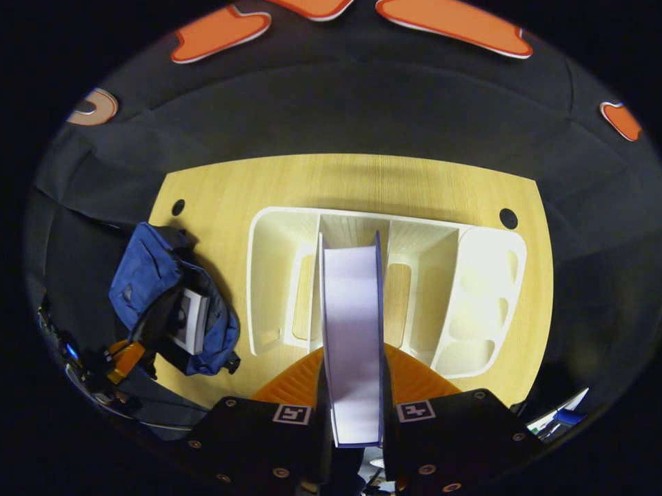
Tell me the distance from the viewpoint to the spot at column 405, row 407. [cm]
6.2 cm.
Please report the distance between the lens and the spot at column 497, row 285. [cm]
20.6 cm.
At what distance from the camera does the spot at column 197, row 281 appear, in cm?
40.8 cm.
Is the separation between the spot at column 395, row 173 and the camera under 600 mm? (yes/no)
Yes.
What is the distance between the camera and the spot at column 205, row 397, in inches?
15.7 in.
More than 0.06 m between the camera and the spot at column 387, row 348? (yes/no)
Yes.
